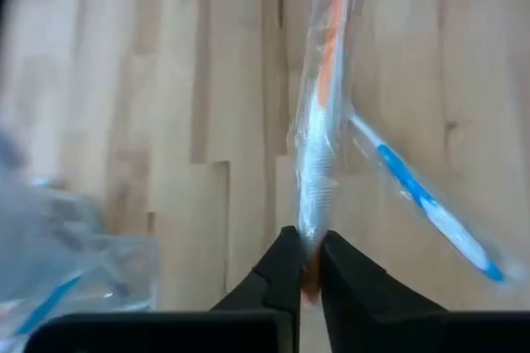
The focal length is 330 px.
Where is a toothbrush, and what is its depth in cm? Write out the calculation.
Position in the image: (439, 217)
Endpoints: (348, 115), (500, 282)
Apparent size = sqrt((500 - 348)^2 + (282 - 115)^2) = 226 px
Real size: about 15.8 cm
Distance = focal length * real size / apparent size = 330 * 15.8 / 226 = 23.1 cm
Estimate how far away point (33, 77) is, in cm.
40.8
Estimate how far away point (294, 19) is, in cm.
29.9
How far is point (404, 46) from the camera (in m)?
0.26
